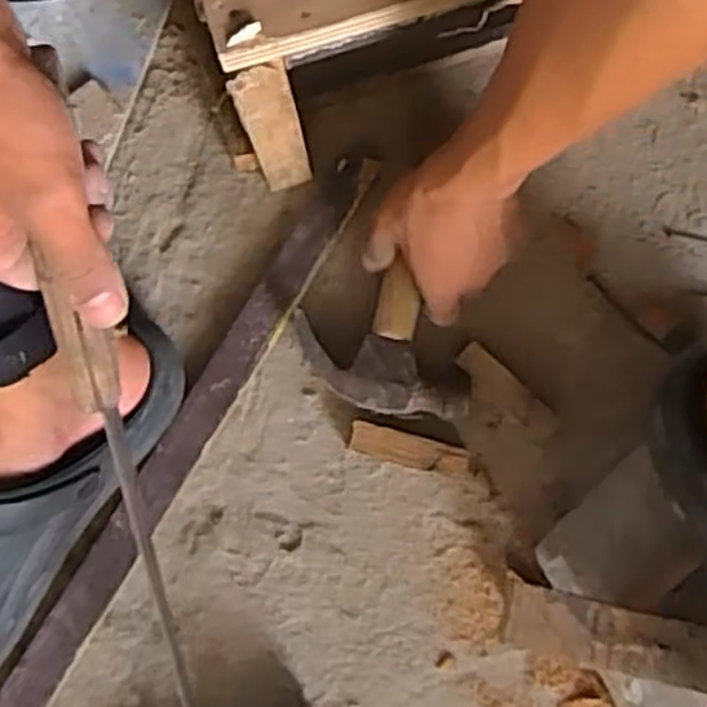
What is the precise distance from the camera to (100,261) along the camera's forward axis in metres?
0.334

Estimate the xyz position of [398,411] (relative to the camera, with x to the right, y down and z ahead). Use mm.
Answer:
(30, 34, 598)

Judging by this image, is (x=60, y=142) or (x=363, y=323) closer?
(x=60, y=142)

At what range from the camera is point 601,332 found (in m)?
0.622

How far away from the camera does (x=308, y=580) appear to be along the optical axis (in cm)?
60.3

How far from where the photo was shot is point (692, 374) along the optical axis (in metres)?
0.488

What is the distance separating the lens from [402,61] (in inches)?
25.09

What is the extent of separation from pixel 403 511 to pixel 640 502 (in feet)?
0.501

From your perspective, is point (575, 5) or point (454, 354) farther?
point (454, 354)

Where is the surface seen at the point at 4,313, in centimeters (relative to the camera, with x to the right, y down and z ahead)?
(-18.6, -2.4, 47.7)

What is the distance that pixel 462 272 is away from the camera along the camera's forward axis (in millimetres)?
532

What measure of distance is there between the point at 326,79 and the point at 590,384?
289 millimetres

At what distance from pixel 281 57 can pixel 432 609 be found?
0.361 meters

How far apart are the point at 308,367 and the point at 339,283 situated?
63mm

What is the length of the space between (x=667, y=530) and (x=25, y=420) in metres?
0.364

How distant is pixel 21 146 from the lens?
301 millimetres

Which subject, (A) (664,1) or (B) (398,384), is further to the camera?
(B) (398,384)

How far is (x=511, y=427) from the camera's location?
2.029 feet

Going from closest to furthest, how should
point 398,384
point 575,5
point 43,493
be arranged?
point 575,5 → point 43,493 → point 398,384

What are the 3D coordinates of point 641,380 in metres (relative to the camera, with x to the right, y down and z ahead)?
(0.198, 0.014, 0.617)

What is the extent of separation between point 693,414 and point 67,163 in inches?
13.31

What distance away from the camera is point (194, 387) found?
61.2 centimetres

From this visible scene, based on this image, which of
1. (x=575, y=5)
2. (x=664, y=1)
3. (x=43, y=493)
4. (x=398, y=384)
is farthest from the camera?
(x=398, y=384)
